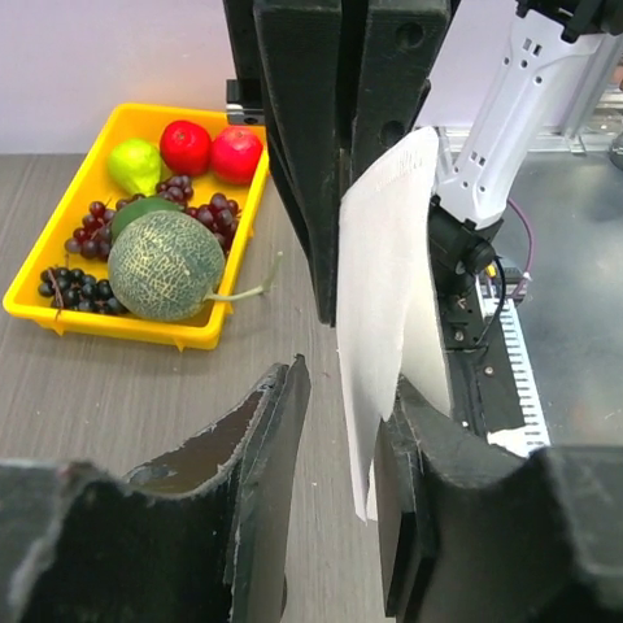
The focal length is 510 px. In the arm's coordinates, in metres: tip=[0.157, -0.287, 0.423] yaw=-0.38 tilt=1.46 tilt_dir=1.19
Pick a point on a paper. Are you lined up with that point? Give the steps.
Paper: at (374, 323)
Spot straight below the gripper: (342, 567)
Gap right in the picture ≈ 0.009 m
Gap up in the picture ≈ 0.001 m
Picture right, in the arm's axes = (cos(yaw), sin(yaw)) = (cos(-0.38), sin(-0.38)) = (0.929, -0.371)
Picture up, in the arm's axes = (-sin(yaw), cos(yaw)) = (0.371, 0.929)
Move = gap right × picture right + gap up × picture up = 0.009 × (0.929, -0.371) + 0.001 × (0.371, 0.929) = (0.009, -0.002) m
Target = tip + move = (0.157, -0.287) + (0.009, -0.002) = (0.166, -0.289) m
Distance to move = √(0.009² + (-0.002)²) = 0.009 m
Lined up (within 0.02 m)? 0.009 < 0.02, so yes
